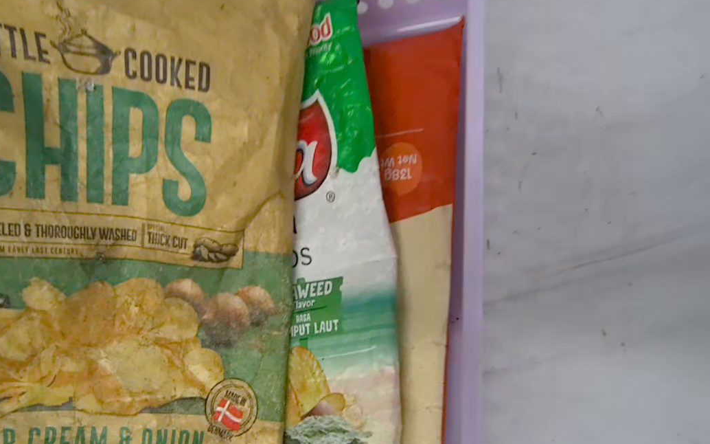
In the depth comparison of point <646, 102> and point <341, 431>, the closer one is point <341, 431>.
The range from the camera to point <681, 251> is 9.0 inches.
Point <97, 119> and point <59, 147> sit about 0.8 inches from each other.
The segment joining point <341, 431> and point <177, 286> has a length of 4.0 inches.
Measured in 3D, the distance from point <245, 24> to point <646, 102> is 7.9 inches.
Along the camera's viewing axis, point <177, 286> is 8.2 inches out.
